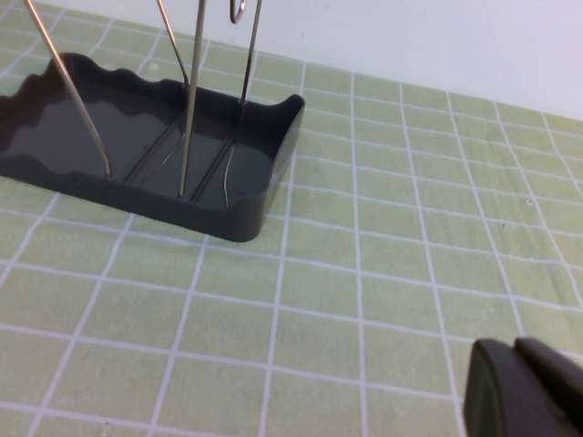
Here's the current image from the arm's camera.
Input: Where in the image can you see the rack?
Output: (136, 155)
